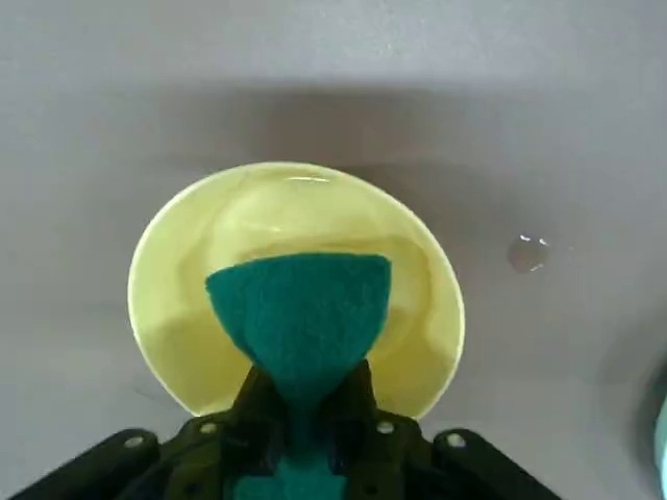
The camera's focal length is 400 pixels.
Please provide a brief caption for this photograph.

Gripper holding a teal item over a yellow dish

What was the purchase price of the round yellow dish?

The photograph cannot show its price.

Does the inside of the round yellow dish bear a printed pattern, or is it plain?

It is plain.

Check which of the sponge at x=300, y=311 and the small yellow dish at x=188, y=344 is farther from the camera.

the small yellow dish

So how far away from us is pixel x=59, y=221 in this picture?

187mm

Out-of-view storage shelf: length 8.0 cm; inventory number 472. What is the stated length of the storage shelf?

The stated length of the storage shelf is 8.0 cm.

